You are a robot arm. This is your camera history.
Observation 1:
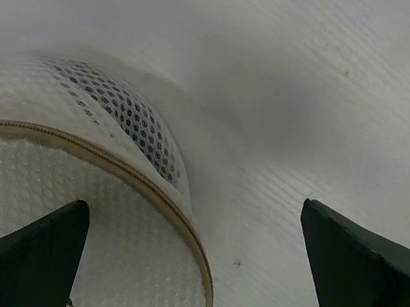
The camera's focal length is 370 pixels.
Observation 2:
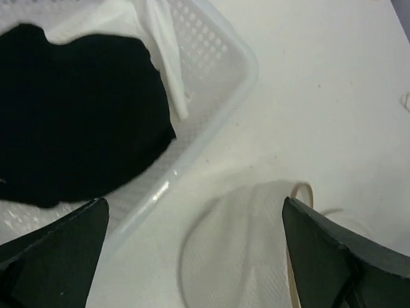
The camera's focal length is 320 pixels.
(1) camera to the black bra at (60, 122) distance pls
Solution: Approximately 12 inches.
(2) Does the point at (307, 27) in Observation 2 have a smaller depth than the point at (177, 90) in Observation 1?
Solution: Nope.
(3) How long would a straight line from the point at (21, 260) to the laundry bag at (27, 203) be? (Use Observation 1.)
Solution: Approximately 2 inches.
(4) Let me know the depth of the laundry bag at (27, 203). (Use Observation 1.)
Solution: Approximately 6 inches.
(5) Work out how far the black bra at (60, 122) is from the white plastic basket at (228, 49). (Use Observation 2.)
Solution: Approximately 8 inches.
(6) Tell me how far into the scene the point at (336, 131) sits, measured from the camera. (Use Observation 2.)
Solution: Approximately 20 inches.
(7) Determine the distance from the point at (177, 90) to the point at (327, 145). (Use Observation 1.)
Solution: Approximately 3 inches.
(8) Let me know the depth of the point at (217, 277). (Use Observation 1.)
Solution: Approximately 9 inches.
